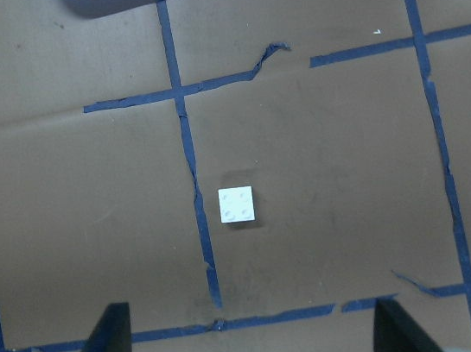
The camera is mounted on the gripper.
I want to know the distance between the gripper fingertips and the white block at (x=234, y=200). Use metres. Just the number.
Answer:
0.220
